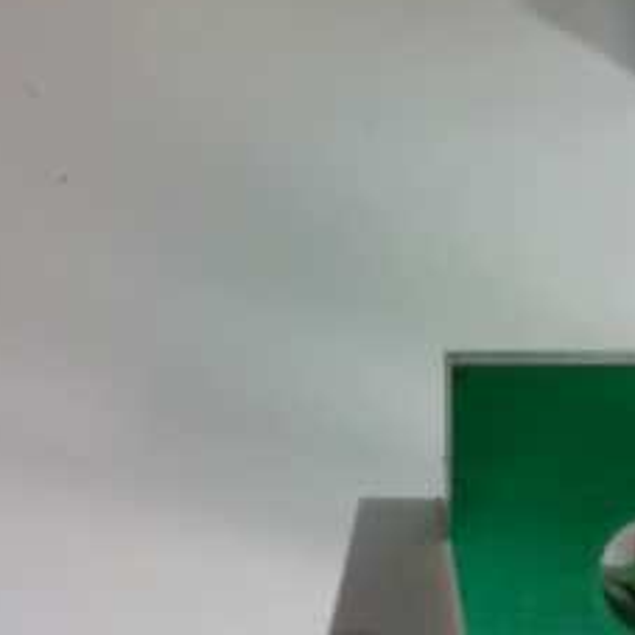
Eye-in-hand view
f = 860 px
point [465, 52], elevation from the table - 0 mm
